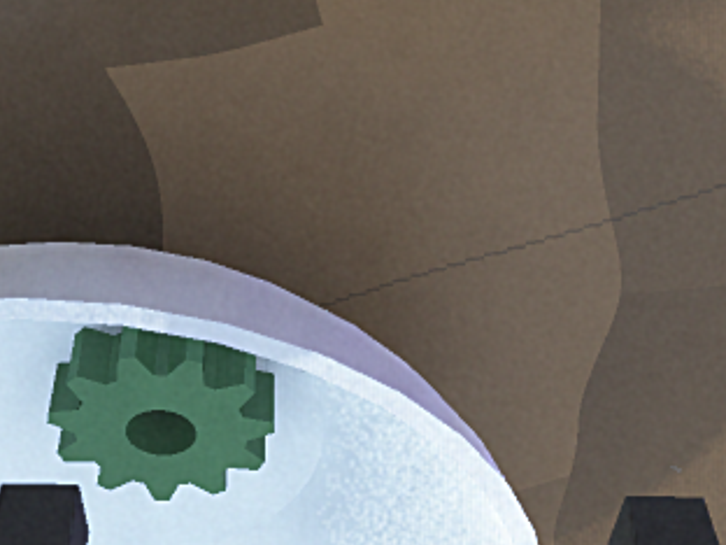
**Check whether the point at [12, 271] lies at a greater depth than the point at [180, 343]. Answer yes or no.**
No.

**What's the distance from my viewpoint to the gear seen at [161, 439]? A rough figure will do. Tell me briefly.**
18 centimetres or so.

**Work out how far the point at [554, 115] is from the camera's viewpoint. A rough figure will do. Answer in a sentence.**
That's 15 centimetres.

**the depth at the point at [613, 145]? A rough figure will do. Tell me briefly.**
Roughly 16 centimetres.

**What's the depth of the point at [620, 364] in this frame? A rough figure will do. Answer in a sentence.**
That's 19 centimetres.

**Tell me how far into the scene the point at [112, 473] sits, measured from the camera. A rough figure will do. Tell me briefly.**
Roughly 18 centimetres.

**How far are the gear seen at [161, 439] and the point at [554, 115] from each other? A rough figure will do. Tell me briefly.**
roughly 7 centimetres

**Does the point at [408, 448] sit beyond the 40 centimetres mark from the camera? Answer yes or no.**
No.

